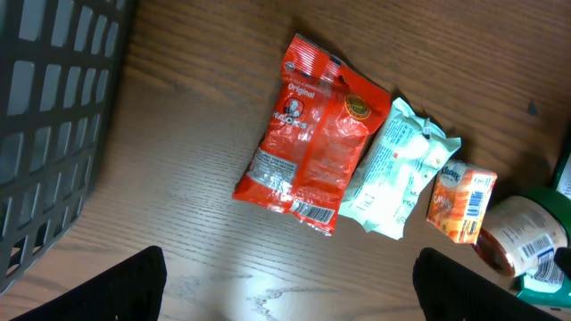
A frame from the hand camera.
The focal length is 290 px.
Operator: Gripper's trailing side when heading for the green lid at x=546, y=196, camera view: right or left?
A: right
B: left
Robot: B
Operator: Which side should I shove the green lid from, left or right, so it slides out of the frame across the more distant side edge?
A: right
B: left
Robot: A
Operator: Going by the picture, should the small orange box at x=465, y=182 be shifted right or left to make it more off-centre?
A: right
B: left
Robot: A
